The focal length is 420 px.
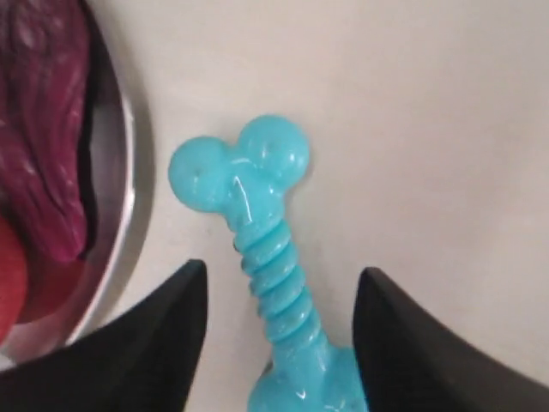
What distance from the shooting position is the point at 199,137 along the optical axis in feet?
0.608

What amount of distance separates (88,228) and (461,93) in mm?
178

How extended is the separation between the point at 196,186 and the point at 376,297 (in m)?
0.097

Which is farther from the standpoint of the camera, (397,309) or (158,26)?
(158,26)

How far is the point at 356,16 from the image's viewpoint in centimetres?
19.6

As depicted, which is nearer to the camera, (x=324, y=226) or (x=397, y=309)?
(x=397, y=309)

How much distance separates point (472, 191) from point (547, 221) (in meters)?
0.039

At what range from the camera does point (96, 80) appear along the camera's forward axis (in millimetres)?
180

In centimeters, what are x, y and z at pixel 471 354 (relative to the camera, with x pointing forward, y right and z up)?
(7.6, 3.5, -2.9)

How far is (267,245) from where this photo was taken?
0.177m

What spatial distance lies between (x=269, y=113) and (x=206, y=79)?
1.32 inches

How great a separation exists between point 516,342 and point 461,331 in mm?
28

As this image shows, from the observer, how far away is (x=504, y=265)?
7.98 inches

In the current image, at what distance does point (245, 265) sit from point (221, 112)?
7.2 centimetres

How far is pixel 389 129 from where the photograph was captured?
20.0cm

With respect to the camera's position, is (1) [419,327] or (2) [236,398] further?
(2) [236,398]

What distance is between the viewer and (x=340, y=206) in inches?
7.91

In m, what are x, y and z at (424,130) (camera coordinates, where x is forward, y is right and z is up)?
(0.200, 0.071, 0.028)

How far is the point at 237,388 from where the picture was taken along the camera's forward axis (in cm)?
20.4

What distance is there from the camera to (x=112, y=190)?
185 millimetres

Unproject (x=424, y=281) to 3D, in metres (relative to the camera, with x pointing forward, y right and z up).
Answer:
(0.203, 0.072, -0.044)
